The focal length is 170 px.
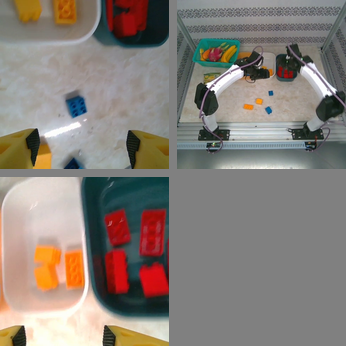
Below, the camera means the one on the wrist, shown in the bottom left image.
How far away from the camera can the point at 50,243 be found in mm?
345

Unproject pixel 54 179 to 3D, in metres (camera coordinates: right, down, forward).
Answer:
(-0.057, -0.155, 0.319)

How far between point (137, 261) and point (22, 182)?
10.04 inches

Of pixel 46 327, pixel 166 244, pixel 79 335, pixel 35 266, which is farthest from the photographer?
pixel 35 266

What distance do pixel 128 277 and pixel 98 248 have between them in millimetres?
69

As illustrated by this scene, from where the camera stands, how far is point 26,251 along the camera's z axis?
0.35 meters

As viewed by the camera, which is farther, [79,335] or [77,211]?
[77,211]

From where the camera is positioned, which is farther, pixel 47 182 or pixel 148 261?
pixel 47 182

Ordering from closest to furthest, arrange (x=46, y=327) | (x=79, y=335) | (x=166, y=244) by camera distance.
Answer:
(x=166, y=244), (x=79, y=335), (x=46, y=327)

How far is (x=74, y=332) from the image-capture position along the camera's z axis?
30.7cm

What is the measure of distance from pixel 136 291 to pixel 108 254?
0.07m

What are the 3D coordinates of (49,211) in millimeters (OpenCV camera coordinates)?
(-73, -106, 355)

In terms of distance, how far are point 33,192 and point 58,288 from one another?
20.3 centimetres

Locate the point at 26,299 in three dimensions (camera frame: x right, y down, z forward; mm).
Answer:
(-115, 76, 324)

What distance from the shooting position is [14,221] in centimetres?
34.1

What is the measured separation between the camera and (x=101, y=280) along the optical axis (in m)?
0.27

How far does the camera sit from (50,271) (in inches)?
12.11

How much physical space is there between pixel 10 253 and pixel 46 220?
0.10 m

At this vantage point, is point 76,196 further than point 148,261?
Yes

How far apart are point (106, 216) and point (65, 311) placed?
0.565 ft

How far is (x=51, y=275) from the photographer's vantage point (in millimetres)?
306

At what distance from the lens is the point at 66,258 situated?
1.004 feet

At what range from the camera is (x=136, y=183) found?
30.7 centimetres
